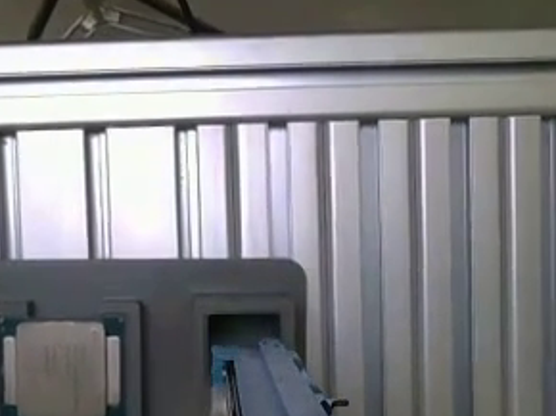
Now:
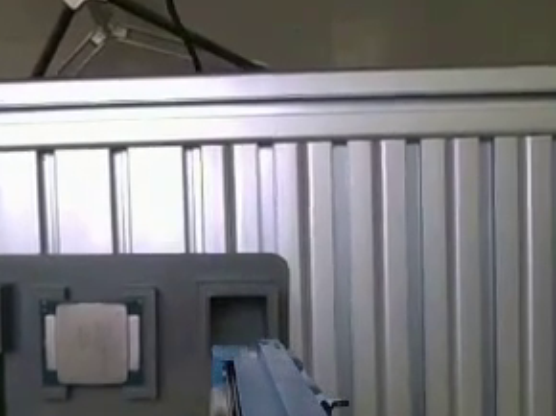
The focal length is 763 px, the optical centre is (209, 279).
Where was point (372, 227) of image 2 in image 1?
[409, 226]
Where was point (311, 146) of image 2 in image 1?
[333, 127]
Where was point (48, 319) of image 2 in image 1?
[8, 341]
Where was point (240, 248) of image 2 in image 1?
[246, 252]
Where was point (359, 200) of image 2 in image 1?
[393, 193]
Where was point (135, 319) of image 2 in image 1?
[115, 341]
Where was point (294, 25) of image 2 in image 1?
[297, 10]
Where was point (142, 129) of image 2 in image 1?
[125, 105]
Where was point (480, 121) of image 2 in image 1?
[541, 96]
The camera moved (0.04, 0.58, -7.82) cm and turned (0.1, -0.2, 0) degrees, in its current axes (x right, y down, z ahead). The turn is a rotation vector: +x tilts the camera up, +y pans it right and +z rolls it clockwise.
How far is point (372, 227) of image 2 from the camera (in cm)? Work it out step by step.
Same point in image 1: (409, 226)
Lens distortion: small
Without the rotation = (409, 226) rotated by (-0.1, 0.2, 0) degrees = (412, 227)
Shift in x = 412 - 372 = 40 px
Pixels from centre = 412 - 209 = 203 px
Depth = (focal length * move right - pixels from centre * move ahead) / shift = (763 * 0.04 - 203 * (-7.82)) / 40 = (30.52 - (-1587.46)) / 40 = 1617.98 / 40 = 40.4 cm
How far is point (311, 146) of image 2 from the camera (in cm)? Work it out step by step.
Same point in image 1: (333, 127)
Lens distortion: small
Without the rotation = (333, 127) rotated by (-0.1, 0.2, 0) degrees = (336, 128)
Shift in x = 336 - 311 = 25 px
Pixels from centre = 336 - 209 = 127 px
Depth = (focal length * move right - pixels from centre * move ahead) / shift = (763 * 0.04 - 127 * (-7.82)) / 25 = (30.52 - (-993.14)) / 25 = 1023.66 / 25 = 40.9 cm
